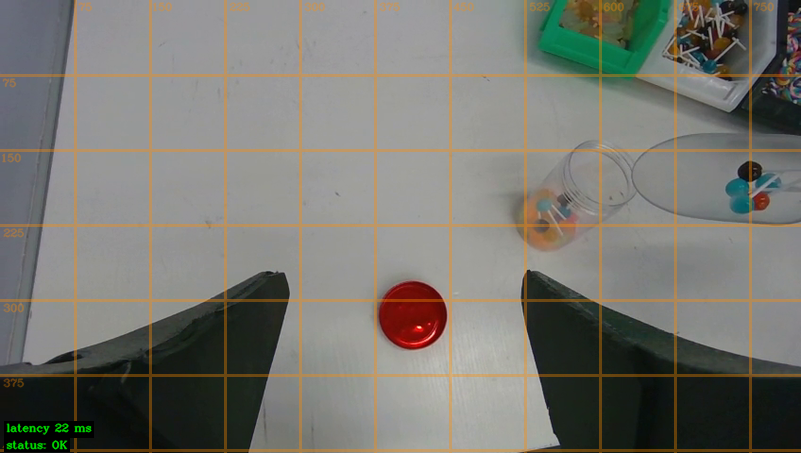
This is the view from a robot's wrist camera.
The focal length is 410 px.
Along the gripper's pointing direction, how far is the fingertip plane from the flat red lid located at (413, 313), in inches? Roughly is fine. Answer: 4 in
